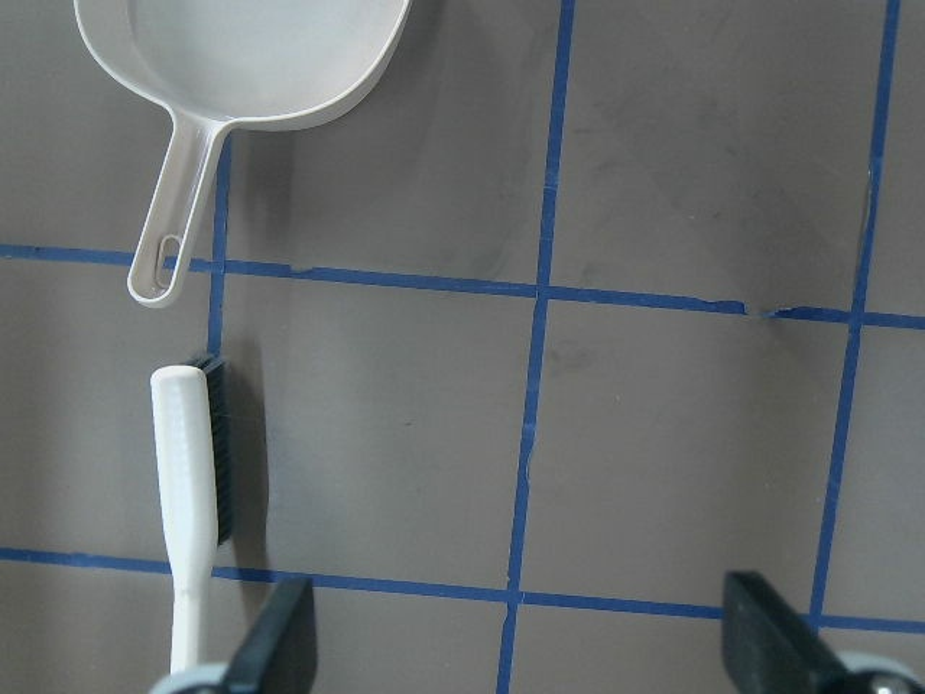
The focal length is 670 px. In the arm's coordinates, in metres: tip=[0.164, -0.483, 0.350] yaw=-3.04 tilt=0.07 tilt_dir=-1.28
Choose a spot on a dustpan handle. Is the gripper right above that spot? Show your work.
Dustpan handle: at (191, 162)
Going straight down, the gripper lands at: (489, 411)
Gap right in the image ≈ -0.194 m
Gap up in the image ≈ 0.176 m
Image right, in the arm's axes = (cos(yaw), sin(yaw)) = (cos(-3.04), sin(-3.04)) = (-0.995, -0.101)
Image up, in the arm's axes = (-sin(yaw), cos(yaw)) = (0.101, -0.995)
Move = gap right × image right + gap up × image up = -0.194 × (-0.995, -0.101) + 0.176 × (0.101, -0.995) = (0.211, -0.156) m
Target = tip + move = (0.164, -0.483) + (0.211, -0.156) = (0.375, -0.639) m
Length of the move = √(0.211² + (-0.156)²) = 0.262 m
Lined up (within 0.02 m)? 0.262 ≥ 0.02, so no
